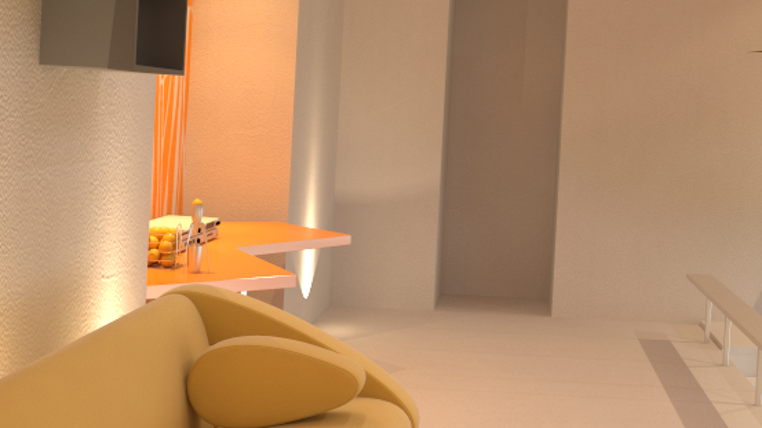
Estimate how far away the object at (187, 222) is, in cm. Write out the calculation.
Edges: (149, 221), (219, 224)
True size: about 33.2 cm
Size in the image = sqrt((219 - 149)^2 + (224 - 221)^2) = 70 px
Focal length: about 1220 px
Distance = focal length * true size / size in the image = 1220 * 33.2 / 70 = 578.6 cm
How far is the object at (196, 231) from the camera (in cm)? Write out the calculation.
Edges: (195, 198), (197, 273)
True size: about 29.2 cm
Size in the image = sqrt((197 - 195)^2 + (273 - 198)^2) = 75 px
Distance = focal length * true size / size in the image = 1220 * 29.2 / 75 = 475.0 cm
